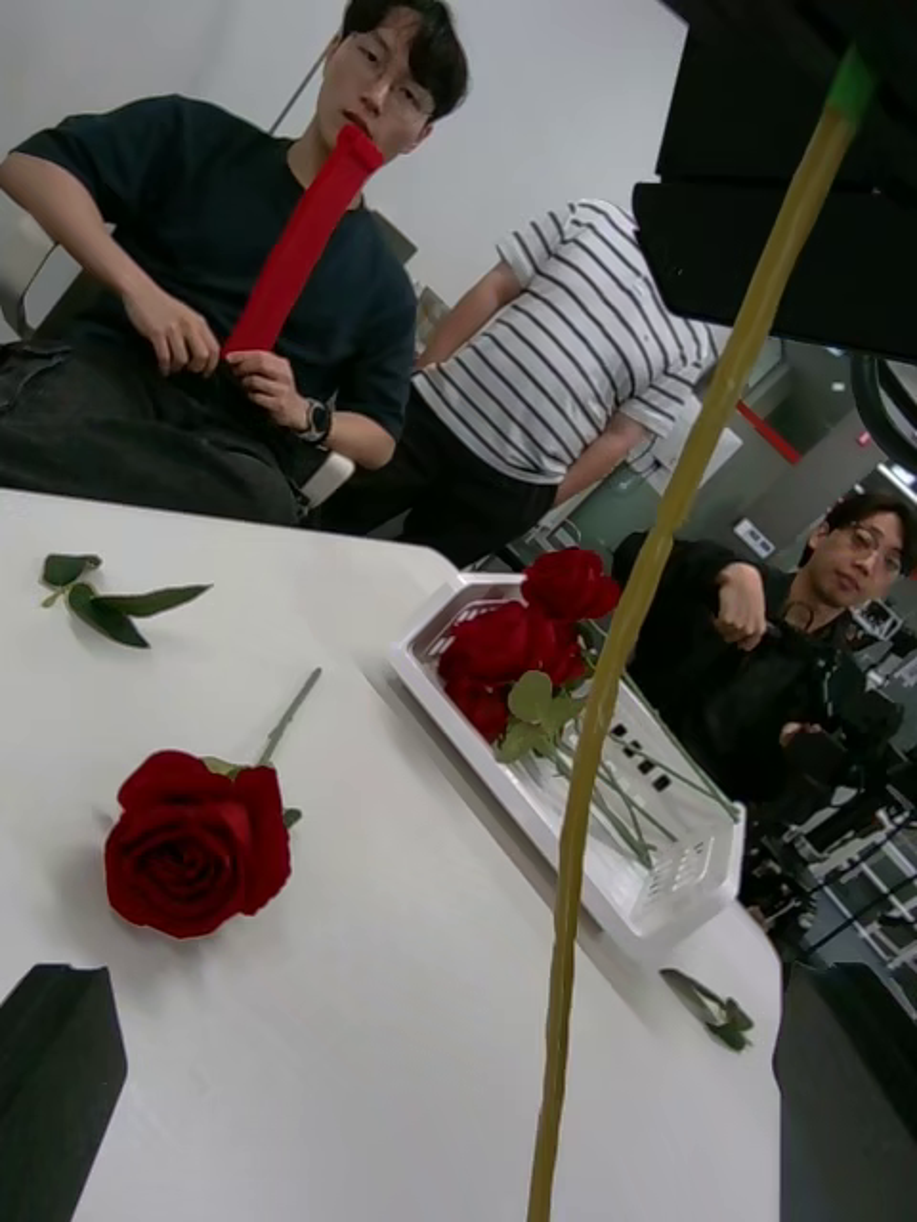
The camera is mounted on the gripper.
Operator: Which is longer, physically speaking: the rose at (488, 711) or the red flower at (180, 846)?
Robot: the red flower
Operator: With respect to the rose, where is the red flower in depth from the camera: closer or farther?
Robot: closer
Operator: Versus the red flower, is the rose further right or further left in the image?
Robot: right
